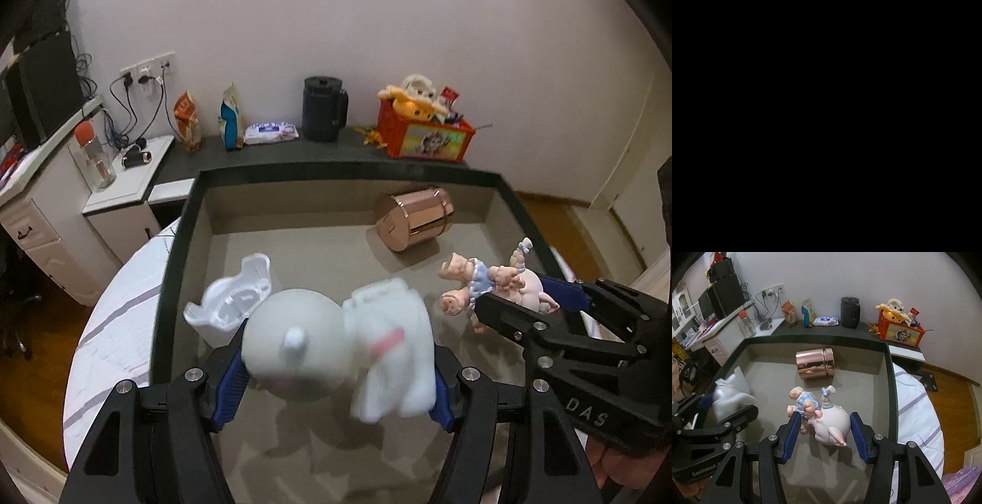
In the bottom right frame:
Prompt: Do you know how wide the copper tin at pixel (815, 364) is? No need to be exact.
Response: 51 millimetres

